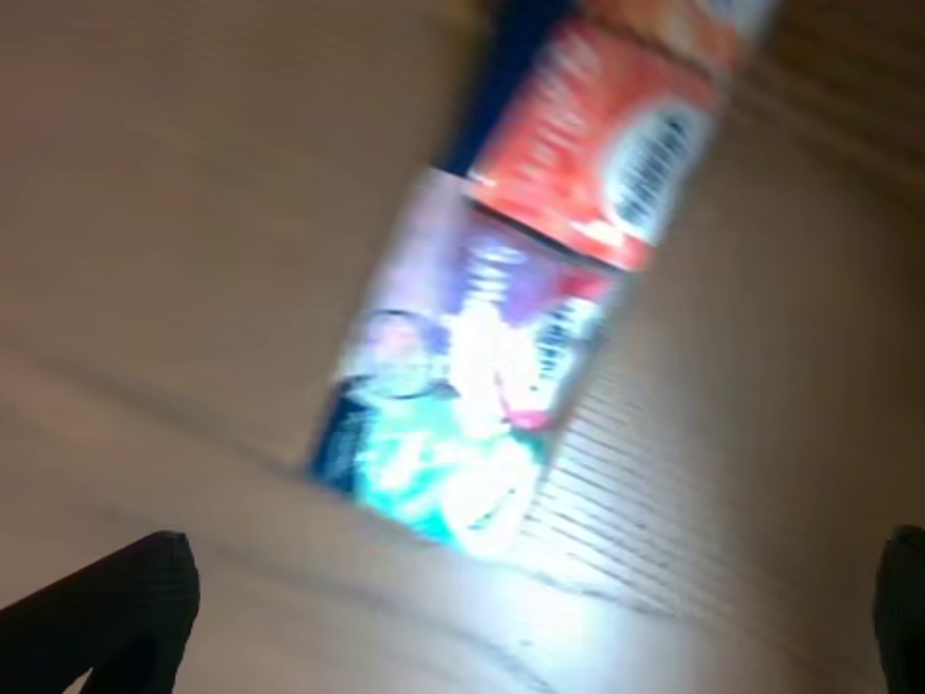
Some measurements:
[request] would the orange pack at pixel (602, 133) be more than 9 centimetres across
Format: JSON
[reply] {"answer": false}
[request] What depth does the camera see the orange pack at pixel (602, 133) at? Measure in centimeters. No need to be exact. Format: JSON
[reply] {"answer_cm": 15}
